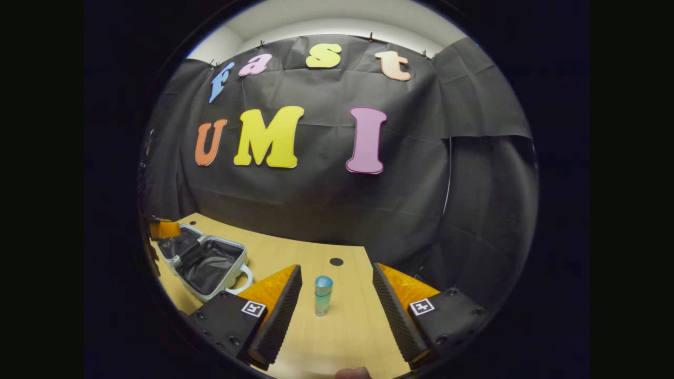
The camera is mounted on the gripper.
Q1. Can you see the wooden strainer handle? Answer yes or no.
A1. no

Q2. Do you have the table in sight? Answer yes or no.
A2. yes

Q3. please estimate depth for the surface at (368,78)
Use inches.
A3. 24

Q4. Quick sanity check: the surface at (468,185) more than 20 inches out from the camera? Answer yes or no.
A4. yes

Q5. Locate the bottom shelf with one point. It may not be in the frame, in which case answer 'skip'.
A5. skip

